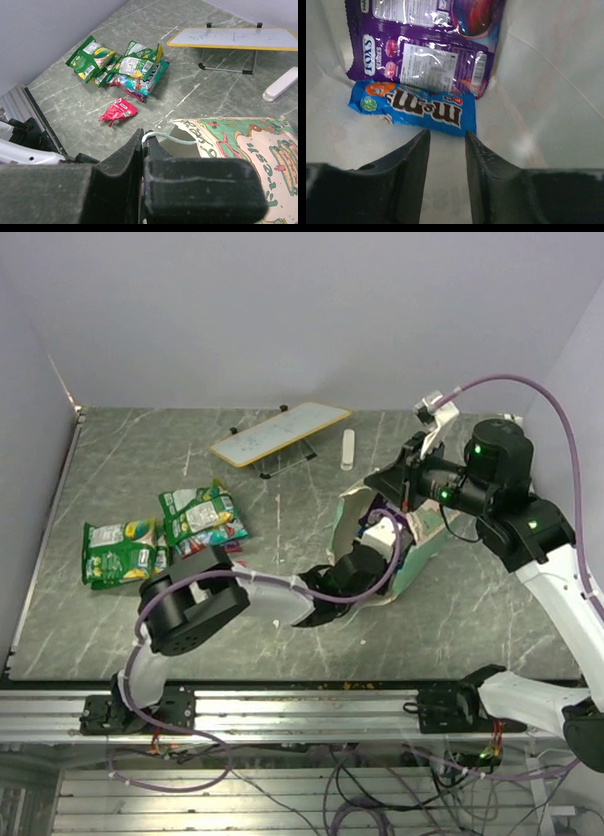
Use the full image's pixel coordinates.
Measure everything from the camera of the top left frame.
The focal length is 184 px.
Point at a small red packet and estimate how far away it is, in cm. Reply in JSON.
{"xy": [118, 112], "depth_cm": 54.8}
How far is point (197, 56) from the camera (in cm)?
58.0
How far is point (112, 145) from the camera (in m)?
0.526
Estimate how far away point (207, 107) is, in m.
0.505
